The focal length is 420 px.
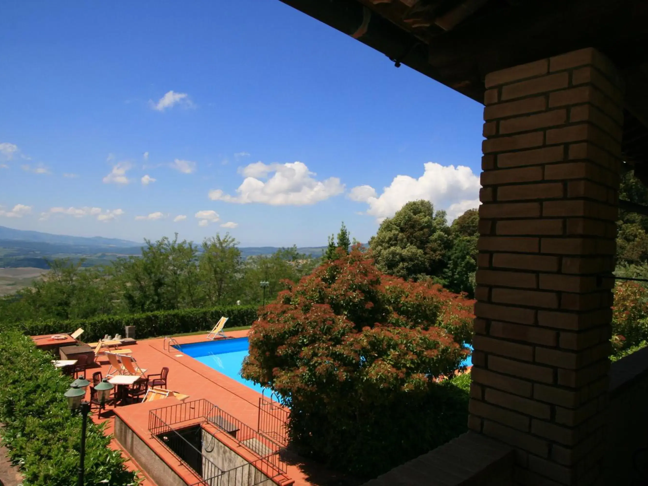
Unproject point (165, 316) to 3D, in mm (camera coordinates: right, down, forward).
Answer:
(-7870, 3659, 21068)

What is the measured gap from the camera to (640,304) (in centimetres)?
1056

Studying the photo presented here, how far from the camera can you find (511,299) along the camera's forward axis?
1.83m

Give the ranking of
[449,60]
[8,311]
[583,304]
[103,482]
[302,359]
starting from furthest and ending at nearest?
[8,311] → [302,359] → [103,482] → [449,60] → [583,304]

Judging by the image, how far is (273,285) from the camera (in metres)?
30.9

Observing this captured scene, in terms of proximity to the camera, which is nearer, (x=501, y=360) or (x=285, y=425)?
(x=501, y=360)

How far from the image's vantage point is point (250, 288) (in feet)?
100

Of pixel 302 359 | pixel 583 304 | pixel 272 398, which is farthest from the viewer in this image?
pixel 272 398

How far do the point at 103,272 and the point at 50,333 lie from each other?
9.96 metres

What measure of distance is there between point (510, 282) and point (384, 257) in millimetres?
28496

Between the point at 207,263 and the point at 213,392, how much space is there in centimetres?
1775

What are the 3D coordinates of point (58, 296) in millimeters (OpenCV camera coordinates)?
(-14945, 3012, 23994)

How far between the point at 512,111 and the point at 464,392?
7709mm

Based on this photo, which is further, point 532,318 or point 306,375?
point 306,375

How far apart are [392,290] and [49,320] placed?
16486mm

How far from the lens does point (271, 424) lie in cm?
988

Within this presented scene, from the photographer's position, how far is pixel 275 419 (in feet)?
33.1

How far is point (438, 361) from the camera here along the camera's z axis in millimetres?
7020

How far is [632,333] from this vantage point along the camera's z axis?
10.4 metres

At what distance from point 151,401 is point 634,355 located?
9.80 meters

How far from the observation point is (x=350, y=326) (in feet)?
22.8

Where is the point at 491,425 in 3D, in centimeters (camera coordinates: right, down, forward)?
(75, 82, 188)

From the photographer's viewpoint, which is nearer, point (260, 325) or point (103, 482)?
point (103, 482)
